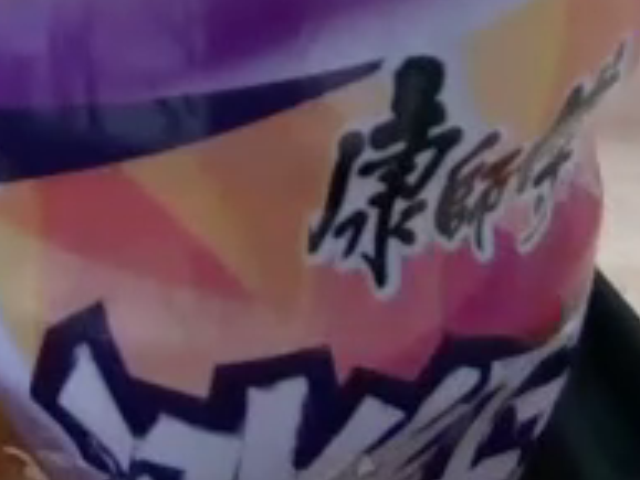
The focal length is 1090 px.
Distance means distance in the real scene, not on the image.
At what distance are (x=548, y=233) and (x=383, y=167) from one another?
0.60 inches

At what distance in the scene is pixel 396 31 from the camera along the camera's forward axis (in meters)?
0.063

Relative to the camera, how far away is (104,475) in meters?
0.077

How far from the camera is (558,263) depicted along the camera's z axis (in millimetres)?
79

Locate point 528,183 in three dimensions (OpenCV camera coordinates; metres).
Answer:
(0.013, -0.004, 0.073)

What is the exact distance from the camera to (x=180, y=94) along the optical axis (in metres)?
0.062

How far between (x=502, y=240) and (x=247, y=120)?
0.020 m

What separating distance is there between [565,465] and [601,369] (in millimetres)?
13

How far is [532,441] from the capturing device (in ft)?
0.298

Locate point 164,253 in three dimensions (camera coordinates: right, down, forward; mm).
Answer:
(-10, 1, 68)

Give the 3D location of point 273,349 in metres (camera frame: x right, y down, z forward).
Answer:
(-0.003, 0.007, 0.072)

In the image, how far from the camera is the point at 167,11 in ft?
0.194

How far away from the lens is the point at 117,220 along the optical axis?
67 mm

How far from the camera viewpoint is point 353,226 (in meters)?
0.069

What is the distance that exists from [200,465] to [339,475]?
1.0 cm

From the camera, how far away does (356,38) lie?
0.062 meters

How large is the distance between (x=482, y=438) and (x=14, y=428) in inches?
1.35
